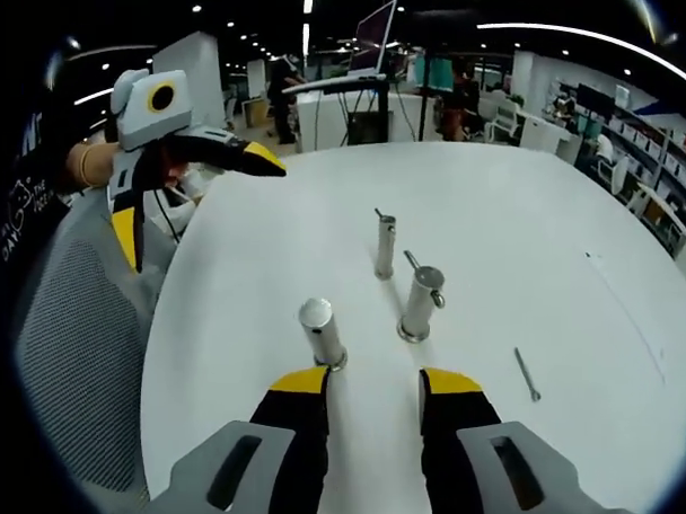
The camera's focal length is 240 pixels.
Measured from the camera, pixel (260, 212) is 34 cm away.
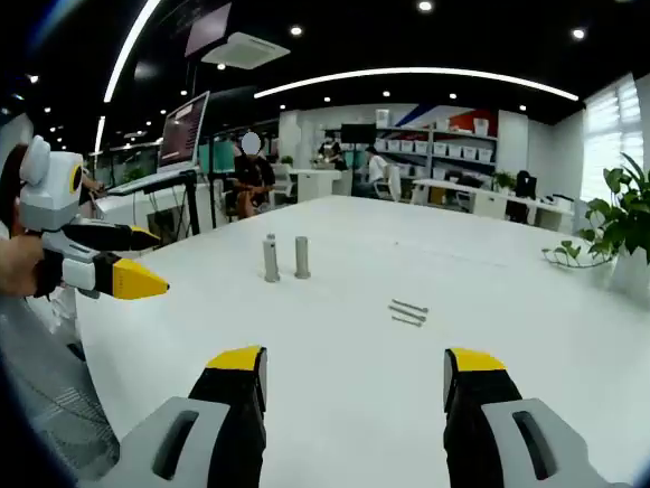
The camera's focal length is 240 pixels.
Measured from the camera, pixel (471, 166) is 428 cm away.
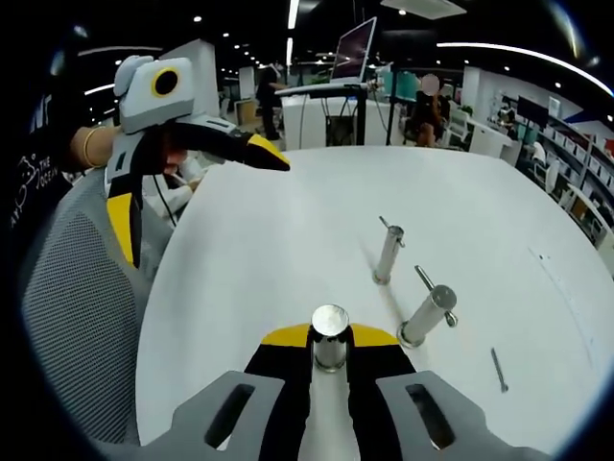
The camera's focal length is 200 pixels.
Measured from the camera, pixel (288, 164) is 18 cm away.
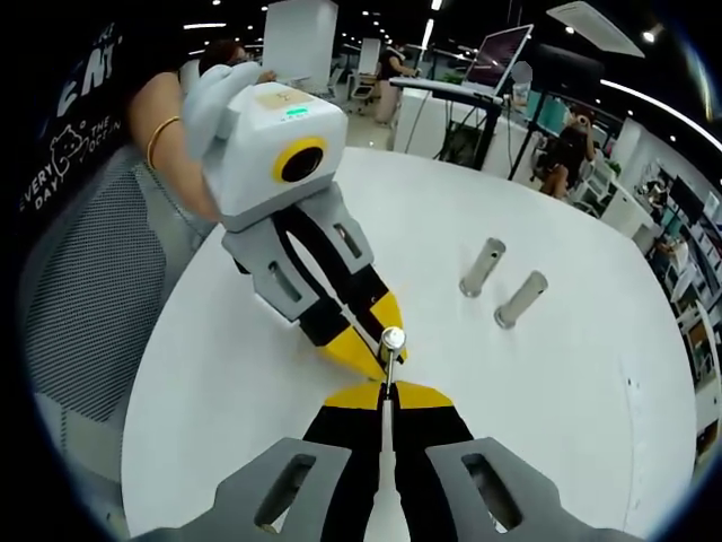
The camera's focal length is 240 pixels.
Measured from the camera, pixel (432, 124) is 156 cm away.
